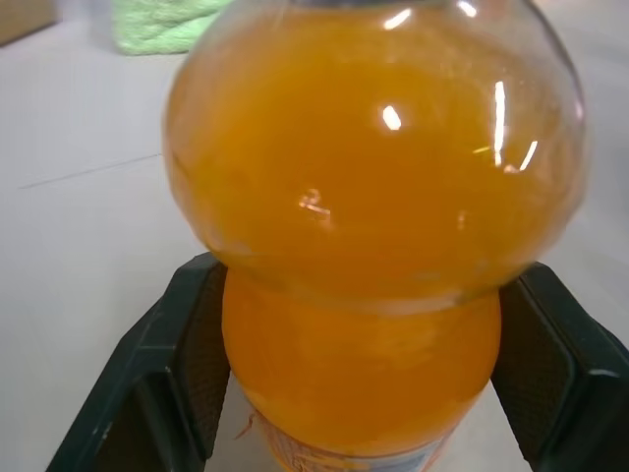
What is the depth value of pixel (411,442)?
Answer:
2.6 in
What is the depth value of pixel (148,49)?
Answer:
11.6 in
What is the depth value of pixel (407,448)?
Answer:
2.6 in
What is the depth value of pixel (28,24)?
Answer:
11.5 in
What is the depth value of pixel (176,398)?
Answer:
2.4 in
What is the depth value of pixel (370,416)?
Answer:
2.5 in
